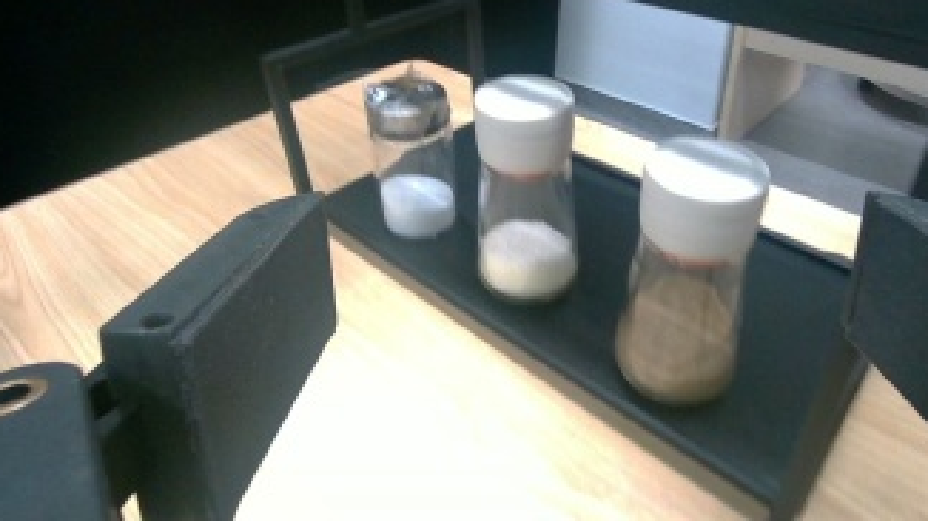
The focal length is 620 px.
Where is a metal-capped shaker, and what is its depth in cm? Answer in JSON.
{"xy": [411, 155], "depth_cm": 42.6}
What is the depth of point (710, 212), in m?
0.27
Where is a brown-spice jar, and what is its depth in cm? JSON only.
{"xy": [690, 271], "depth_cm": 28.7}
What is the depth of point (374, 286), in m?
0.45
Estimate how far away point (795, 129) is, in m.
1.98
